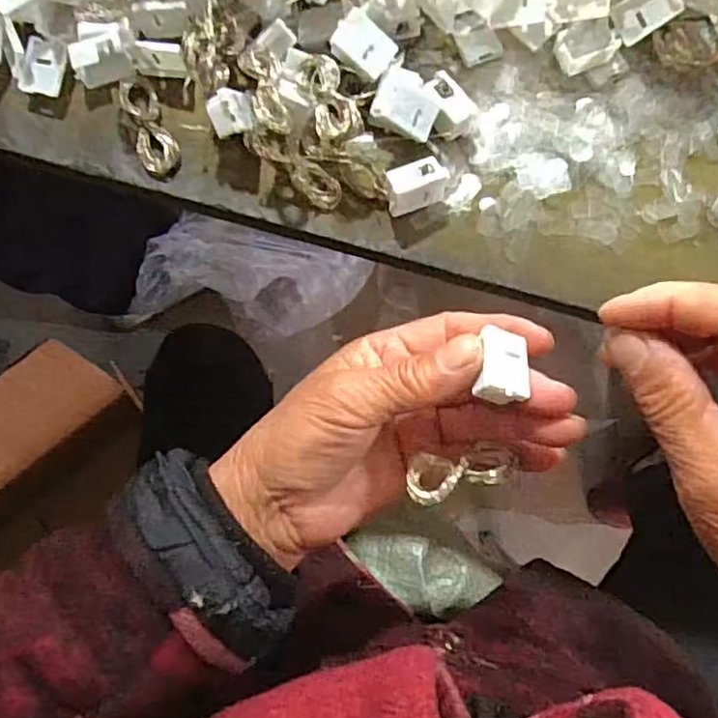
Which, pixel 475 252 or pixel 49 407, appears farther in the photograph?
pixel 49 407

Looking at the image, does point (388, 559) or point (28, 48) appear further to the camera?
point (388, 559)

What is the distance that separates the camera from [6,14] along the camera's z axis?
11.73 inches

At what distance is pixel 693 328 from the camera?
7.88 inches

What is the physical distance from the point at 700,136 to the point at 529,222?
0.308 feet

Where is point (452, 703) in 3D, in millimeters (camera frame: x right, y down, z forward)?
(31, 115, 206)

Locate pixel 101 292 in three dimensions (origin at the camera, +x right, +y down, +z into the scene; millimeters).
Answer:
(-335, -87, 816)

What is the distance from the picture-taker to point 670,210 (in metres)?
0.295

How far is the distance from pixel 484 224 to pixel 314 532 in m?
0.161

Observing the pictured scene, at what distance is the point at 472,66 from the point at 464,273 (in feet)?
0.338

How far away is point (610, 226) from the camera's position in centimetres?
29.3

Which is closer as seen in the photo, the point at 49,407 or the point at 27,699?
the point at 27,699

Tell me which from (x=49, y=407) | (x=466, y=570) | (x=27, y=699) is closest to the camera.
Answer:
(x=27, y=699)

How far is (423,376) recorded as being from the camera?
0.235 meters

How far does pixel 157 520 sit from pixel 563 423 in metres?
0.159

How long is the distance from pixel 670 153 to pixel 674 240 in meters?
0.043

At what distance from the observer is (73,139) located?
306 mm

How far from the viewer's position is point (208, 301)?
3.251 ft

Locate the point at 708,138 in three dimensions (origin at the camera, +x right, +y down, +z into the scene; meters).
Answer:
(0.168, -0.106, 0.298)

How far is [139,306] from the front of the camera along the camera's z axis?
82.8 centimetres

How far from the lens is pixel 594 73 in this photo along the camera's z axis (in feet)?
0.995

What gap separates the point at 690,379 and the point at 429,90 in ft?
0.559

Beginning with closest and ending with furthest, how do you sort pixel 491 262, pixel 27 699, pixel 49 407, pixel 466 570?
pixel 27 699
pixel 491 262
pixel 466 570
pixel 49 407
